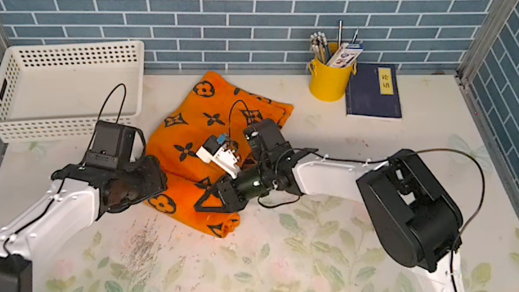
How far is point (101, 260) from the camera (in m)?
0.912
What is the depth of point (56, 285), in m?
0.884
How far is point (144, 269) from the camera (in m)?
0.898
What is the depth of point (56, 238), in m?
0.556
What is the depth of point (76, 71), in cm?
122.4
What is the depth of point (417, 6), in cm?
111.6
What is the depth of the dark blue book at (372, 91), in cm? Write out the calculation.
Edge pixels: (345, 91), (399, 91)
Physical size ~ 13.8 cm
Apparent size = 399 - 345 = 54 px
Focal length ~ 470 px
Distance = focal length * physical size / apparent size = 470 * 13.8 / 54 = 120.1 cm
